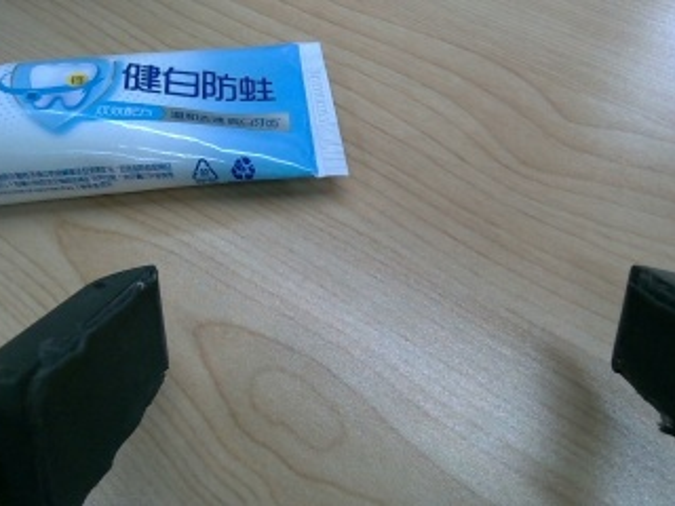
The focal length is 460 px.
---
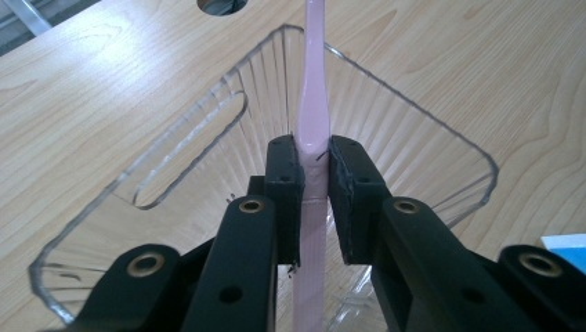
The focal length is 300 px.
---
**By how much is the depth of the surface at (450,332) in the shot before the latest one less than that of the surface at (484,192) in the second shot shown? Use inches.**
3.5 inches.

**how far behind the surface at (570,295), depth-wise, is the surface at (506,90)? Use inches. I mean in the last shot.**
Around 7.3 inches.

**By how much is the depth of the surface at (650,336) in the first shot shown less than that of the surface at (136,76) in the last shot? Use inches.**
6.7 inches.

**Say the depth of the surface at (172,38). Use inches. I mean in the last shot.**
Around 10.4 inches.

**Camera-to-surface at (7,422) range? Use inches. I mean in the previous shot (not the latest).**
Around 2.1 inches.

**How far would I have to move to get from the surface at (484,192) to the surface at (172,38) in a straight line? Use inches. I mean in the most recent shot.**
Around 10.9 inches.

